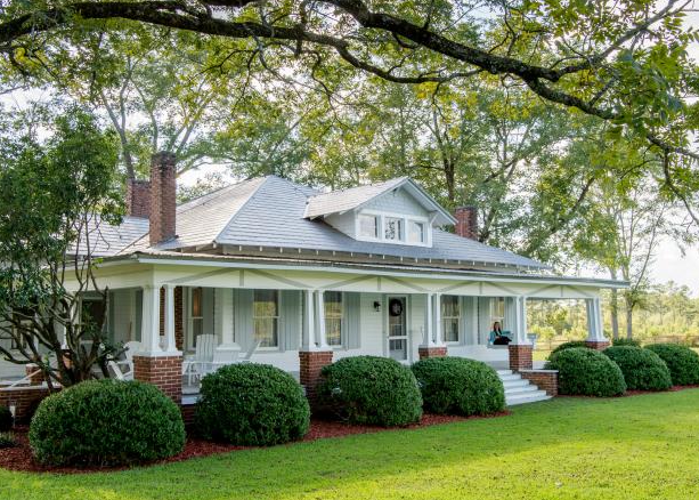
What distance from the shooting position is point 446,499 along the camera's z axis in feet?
25.3

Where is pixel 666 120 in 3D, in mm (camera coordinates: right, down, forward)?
(2650, -1082, 5821)

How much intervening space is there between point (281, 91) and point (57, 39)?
4145 mm

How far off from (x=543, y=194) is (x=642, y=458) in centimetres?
2129

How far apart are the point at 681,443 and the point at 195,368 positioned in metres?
9.38

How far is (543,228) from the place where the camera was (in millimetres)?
30671

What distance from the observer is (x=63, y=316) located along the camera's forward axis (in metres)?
12.1

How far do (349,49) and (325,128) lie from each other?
1.70 meters

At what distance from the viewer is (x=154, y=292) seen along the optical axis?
1231cm

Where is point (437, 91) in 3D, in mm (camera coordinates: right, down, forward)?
(1463, -2631, 11620)

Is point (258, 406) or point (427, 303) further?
point (427, 303)

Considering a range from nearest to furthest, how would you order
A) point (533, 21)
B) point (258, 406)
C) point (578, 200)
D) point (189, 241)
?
1. point (533, 21)
2. point (258, 406)
3. point (189, 241)
4. point (578, 200)

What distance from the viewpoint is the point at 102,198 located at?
1181cm

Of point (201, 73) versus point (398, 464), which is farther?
point (201, 73)

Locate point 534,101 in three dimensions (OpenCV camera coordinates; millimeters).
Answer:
(2913, -2346, 10988)

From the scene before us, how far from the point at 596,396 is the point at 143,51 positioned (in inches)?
545

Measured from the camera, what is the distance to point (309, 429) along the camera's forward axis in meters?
12.8

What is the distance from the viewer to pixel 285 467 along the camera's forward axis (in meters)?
9.53

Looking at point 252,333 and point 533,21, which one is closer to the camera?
point 533,21

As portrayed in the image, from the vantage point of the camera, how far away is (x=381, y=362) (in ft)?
45.9

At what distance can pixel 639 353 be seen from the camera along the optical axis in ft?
65.7

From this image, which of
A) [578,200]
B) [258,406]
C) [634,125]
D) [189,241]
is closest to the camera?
[634,125]

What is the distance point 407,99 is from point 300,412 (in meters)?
21.5
